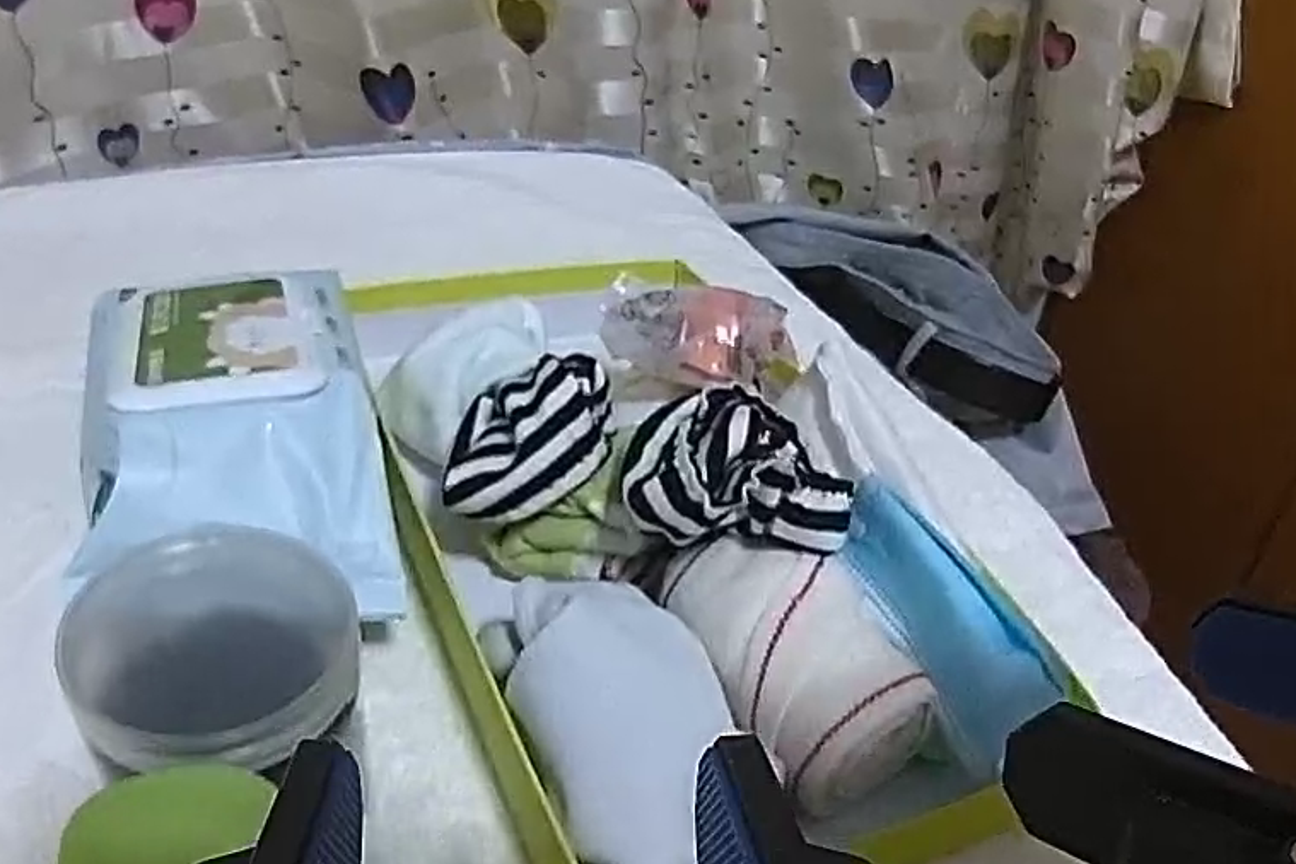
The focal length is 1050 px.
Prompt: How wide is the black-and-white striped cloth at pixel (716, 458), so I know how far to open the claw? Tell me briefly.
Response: The black-and-white striped cloth at pixel (716, 458) is roughly 2.2 inches across.

